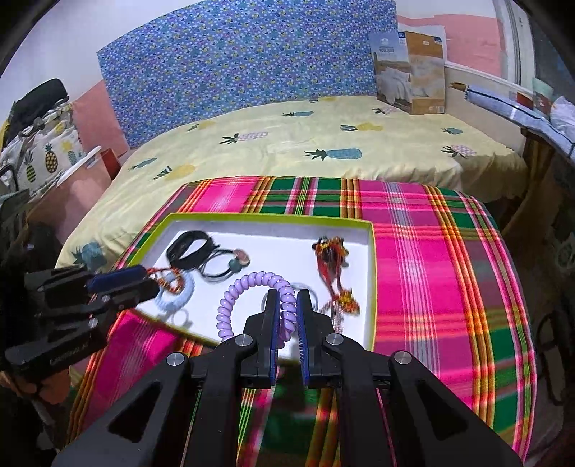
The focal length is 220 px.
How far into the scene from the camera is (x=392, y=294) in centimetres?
19.5

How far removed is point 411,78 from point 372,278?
1.24m

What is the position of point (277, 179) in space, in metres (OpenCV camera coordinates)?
(-0.014, -0.107, 0.373)

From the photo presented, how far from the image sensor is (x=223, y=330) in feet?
0.40

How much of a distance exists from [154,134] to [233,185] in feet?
4.03

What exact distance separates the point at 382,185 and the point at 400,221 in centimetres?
8.7

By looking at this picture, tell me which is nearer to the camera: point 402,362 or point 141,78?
point 402,362

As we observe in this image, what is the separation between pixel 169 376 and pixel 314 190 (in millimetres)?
317

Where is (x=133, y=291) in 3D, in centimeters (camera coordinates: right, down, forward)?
(-11.5, 3.8, 13.6)

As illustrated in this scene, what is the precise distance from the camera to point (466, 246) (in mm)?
213

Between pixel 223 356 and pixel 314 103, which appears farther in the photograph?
pixel 314 103

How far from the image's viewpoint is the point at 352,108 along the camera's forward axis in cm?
101.3

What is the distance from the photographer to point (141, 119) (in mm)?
1033

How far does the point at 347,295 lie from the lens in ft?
0.62

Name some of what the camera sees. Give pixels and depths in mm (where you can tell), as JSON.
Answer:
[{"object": "pineapple sheet", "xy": [306, 144], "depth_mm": 682}, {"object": "purple spiral bracelet", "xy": [245, 285]}]

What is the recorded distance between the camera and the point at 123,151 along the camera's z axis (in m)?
1.11

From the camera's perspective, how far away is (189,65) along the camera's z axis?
89.5 cm

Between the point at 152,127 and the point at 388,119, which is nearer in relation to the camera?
the point at 388,119
